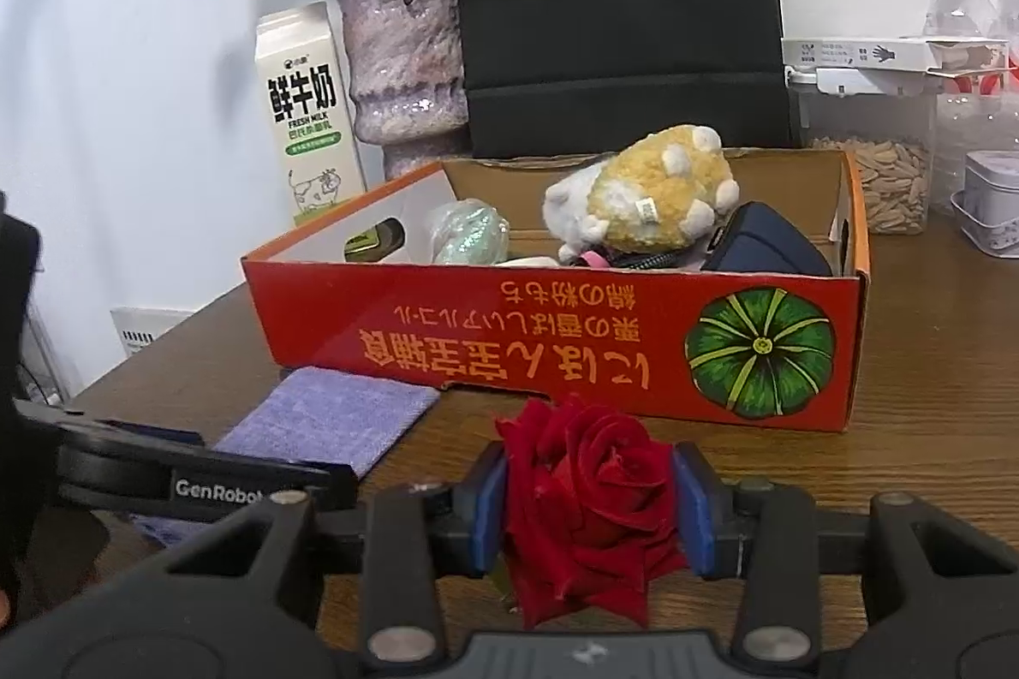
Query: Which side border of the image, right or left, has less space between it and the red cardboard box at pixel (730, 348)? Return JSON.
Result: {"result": "right"}
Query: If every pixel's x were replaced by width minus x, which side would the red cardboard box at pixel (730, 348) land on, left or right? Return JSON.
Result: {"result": "left"}
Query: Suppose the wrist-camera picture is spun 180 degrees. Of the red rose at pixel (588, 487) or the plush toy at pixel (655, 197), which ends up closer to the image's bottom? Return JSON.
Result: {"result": "the plush toy"}
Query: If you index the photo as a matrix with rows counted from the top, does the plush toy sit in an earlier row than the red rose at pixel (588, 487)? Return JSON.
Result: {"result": "yes"}
